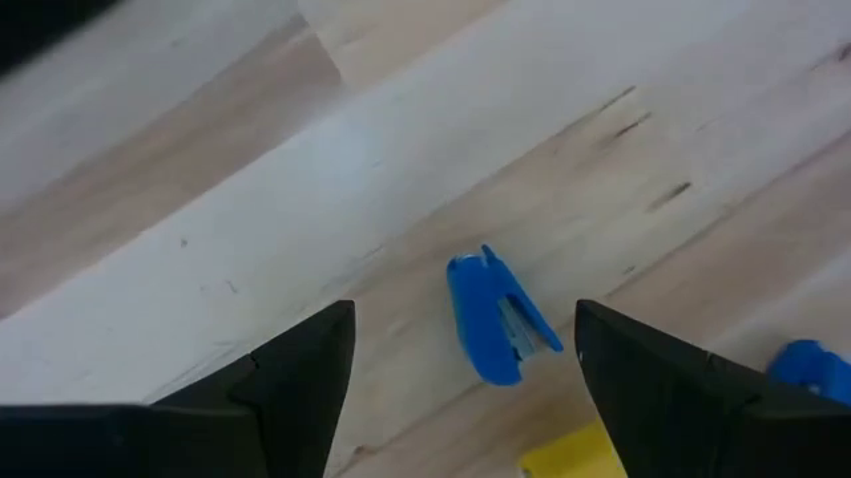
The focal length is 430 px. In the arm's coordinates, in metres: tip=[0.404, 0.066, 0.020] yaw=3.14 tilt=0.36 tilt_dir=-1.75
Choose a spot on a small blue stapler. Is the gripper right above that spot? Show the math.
Small blue stapler: pixel (496, 319)
Going straight down, the gripper lands at: (460, 309)
Offset right in the picture ≈ 0.010 m
Offset up in the picture ≈ -0.002 m
Picture right, in the arm's axes = (cos(yaw), sin(yaw)) = (cos(3.14), sin(3.14)) = (-1.000, 0.002)
Picture up, in the arm's axes = (-sin(yaw), cos(yaw)) = (-0.002, -1.000)
Move = offset right × picture right + offset up × picture up = 0.010 × (-1.000, 0.002) + (-0.002) × (-0.002, -1.000) = (-0.010, 0.002) m
Goal = tip + move = (0.404, 0.066) + (-0.010, 0.002) = (0.394, 0.068) m
Distance to move = √((-0.010)² + 0.002²) = 0.010 m
Lined up (within 0.02 m)? 0.010 < 0.02, so yes
